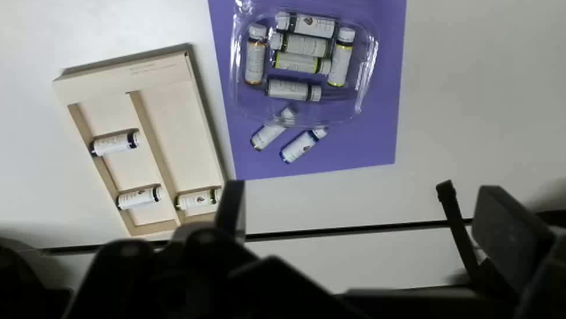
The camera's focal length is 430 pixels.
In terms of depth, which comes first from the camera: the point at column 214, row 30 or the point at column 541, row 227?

The point at column 541, row 227.

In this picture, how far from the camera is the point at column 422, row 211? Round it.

75 cm.

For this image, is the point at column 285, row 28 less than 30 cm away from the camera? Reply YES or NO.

NO.

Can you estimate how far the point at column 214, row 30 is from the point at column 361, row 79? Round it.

21 cm.

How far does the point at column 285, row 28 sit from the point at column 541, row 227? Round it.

46 cm.

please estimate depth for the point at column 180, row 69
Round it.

56 cm.

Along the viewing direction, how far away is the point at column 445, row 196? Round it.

73 cm.

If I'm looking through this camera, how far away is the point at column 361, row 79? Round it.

60 cm.

